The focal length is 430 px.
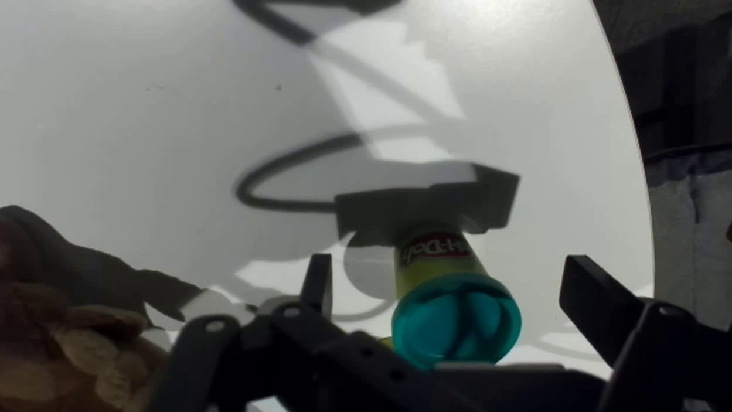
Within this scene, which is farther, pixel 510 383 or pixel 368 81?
pixel 368 81

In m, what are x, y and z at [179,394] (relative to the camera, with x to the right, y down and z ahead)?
(-0.037, 0.037, 0.085)

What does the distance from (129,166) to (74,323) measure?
6.8 cm

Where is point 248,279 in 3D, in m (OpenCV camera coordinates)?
(-0.061, 0.038, 0.221)

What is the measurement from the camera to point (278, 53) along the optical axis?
0.548 feet

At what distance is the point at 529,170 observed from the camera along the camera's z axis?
0.198 metres

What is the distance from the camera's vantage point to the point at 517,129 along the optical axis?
187 millimetres

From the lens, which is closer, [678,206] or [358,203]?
[358,203]

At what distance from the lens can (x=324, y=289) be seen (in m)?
0.130

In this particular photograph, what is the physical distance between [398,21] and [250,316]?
0.166 meters

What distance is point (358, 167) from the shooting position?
19.3cm

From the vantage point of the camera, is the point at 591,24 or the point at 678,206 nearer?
the point at 591,24

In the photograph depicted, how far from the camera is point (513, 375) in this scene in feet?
0.307

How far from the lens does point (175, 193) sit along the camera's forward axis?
19.4 centimetres

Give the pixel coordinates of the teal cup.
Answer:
[450,296]

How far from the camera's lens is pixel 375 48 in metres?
0.168

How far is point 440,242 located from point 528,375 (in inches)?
3.99

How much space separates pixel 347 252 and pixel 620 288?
122mm
